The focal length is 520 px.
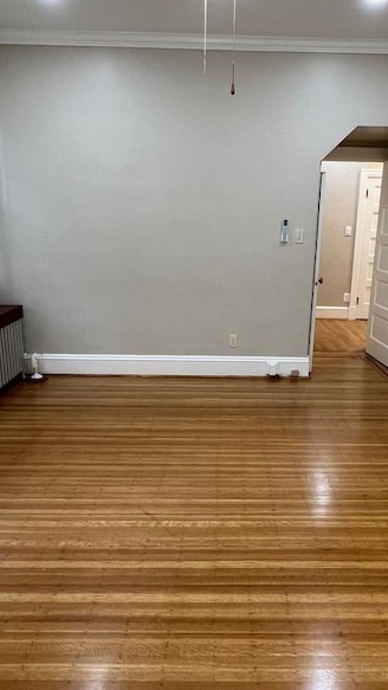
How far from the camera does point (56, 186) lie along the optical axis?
4789 millimetres

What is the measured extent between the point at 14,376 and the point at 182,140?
2.63m

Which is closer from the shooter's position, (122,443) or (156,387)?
(122,443)

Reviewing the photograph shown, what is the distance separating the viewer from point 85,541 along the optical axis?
2.52 meters

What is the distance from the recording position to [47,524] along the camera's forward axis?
2665 millimetres

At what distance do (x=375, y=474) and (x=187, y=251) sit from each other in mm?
2660

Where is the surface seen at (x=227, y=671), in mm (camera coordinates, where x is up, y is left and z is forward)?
(-1147, -120, 1772)

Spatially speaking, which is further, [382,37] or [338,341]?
[338,341]

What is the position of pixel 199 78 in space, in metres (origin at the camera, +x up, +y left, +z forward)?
(2.28, -0.06, 4.62)

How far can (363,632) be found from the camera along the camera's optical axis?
76.3 inches

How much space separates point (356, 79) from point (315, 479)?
3.47 m

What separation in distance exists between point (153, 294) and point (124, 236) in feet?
1.91

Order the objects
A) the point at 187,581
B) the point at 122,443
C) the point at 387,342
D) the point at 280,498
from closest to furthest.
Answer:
the point at 187,581 → the point at 280,498 → the point at 122,443 → the point at 387,342

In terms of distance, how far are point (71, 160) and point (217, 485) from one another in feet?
10.6

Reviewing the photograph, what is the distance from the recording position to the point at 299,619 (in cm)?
201

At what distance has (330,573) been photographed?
2271 mm

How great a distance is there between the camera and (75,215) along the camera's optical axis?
191 inches

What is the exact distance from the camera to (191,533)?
102 inches

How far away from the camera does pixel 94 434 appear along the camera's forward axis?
3771 mm

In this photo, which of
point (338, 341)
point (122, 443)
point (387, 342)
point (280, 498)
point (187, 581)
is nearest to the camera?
point (187, 581)

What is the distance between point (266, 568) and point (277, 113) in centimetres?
383

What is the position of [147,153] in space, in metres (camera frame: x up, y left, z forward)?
(1.68, 0.40, 4.73)
